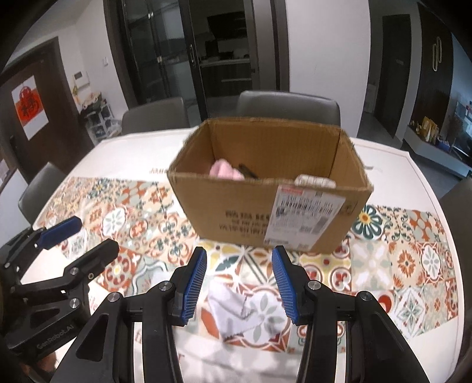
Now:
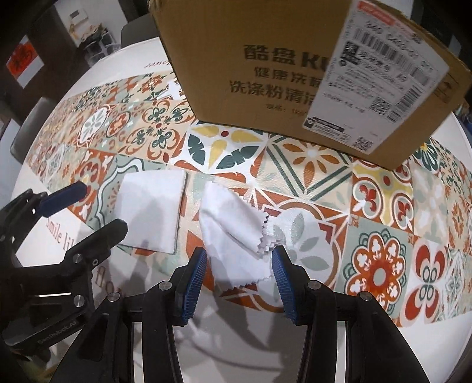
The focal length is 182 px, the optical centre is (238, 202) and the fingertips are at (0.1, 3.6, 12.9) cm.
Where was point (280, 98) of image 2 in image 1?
[248, 232]
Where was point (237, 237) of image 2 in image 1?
[229, 309]
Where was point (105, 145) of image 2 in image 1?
[131, 245]
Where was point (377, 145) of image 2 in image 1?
[312, 245]
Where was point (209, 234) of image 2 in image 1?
[214, 309]
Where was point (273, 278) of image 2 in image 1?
[252, 329]
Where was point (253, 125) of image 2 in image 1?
[235, 242]
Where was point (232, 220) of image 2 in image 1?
[225, 300]
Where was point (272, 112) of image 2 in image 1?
[245, 238]
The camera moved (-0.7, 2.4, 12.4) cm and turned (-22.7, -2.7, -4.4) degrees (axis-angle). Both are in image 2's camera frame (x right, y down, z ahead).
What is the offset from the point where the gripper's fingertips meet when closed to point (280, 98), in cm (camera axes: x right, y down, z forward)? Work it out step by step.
Same point in image 1: (248, 232)
Lens distortion: too large to triangulate
Depth ≈ 12.3 cm
Right of the camera ≈ 3.3 cm
Down from the camera ≈ -8.2 cm
Offset = (right, down, depth) − fingertips = (3.3, -8.2, 12.3) − (0.1, 3.6, 12.9) = (3.2, -11.8, -0.6) cm
If I closed now, would that point be between the fingertips? no
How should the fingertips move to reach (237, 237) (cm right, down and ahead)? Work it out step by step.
Same point in image 1: (229, 309)
Lens distortion: too large to triangulate
Depth ≈ 13.0 cm
Right of the camera = (x − centre x) × depth ÷ focal length = (237 − 238) × 13.0 ÷ 182 = -0.1 cm
Down from the camera = (y − centre y) × depth ÷ focal length = (237 − 202) × 13.0 ÷ 182 = 2.5 cm
Offset = (right, down, depth) − fingertips = (-0.1, 2.5, 13.0) − (0.1, 3.6, 12.9) = (-0.2, -1.1, 0.1) cm
If I closed now, would that point be between the fingertips? maybe
